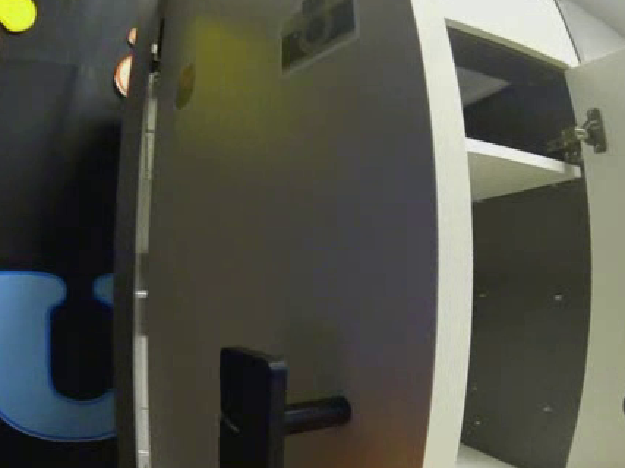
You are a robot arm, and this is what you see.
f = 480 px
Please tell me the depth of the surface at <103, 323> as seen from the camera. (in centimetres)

58.1 centimetres

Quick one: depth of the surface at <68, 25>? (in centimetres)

62.6 centimetres

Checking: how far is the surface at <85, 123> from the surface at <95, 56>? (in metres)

0.138 metres

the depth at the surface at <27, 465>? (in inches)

19.6 inches

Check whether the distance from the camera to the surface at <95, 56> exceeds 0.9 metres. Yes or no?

No

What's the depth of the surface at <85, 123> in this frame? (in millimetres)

615 millimetres

